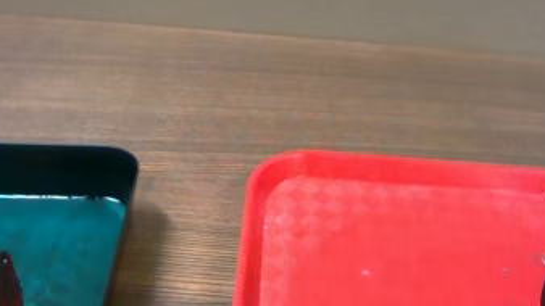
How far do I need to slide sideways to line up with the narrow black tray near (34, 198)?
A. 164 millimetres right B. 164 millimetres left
B
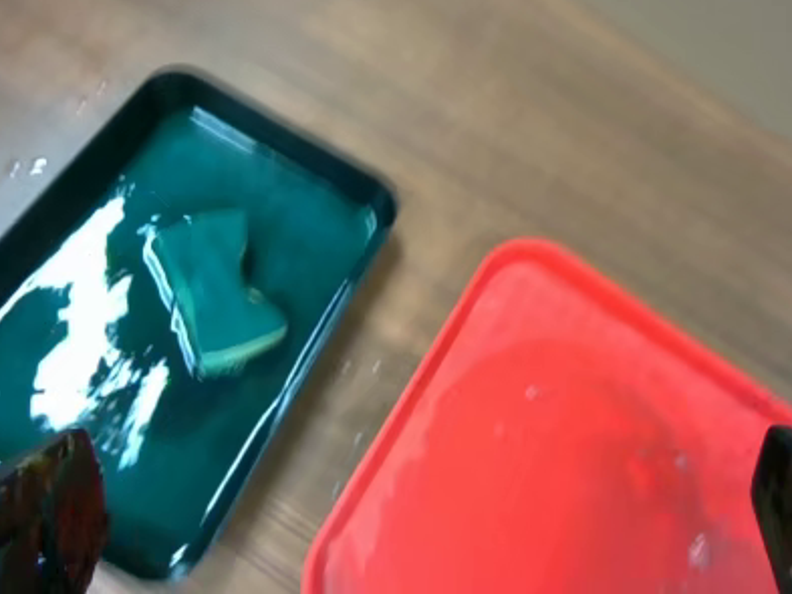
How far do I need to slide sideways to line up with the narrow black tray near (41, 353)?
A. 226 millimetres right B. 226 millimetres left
B
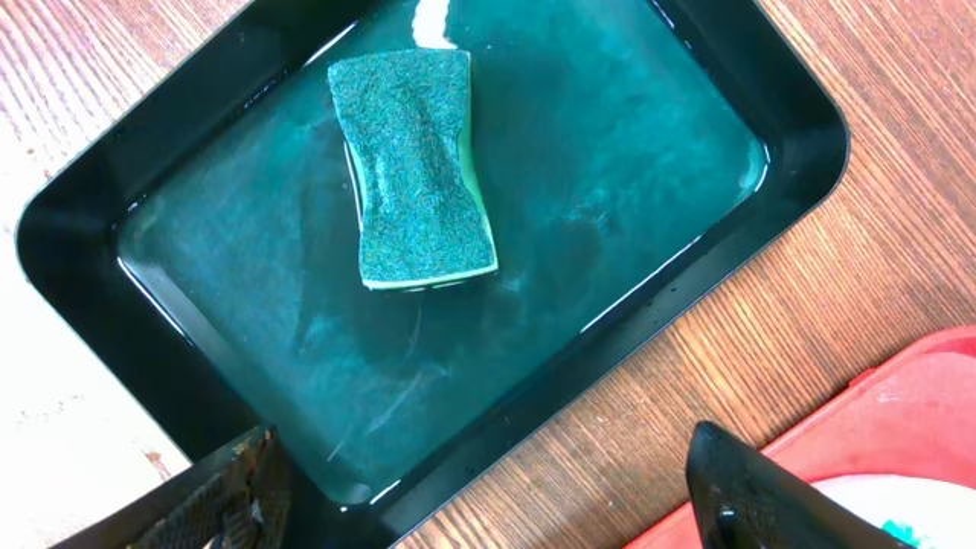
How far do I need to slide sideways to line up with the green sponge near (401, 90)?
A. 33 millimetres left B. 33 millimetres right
A
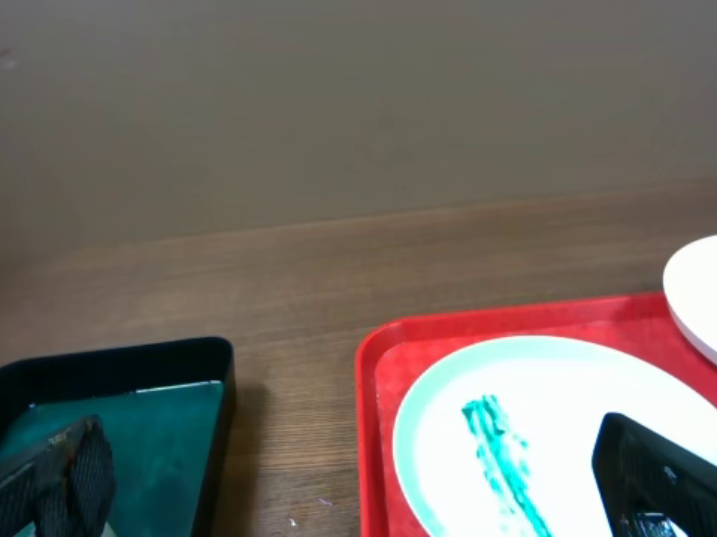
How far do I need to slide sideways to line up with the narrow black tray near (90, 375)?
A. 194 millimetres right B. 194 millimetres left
B
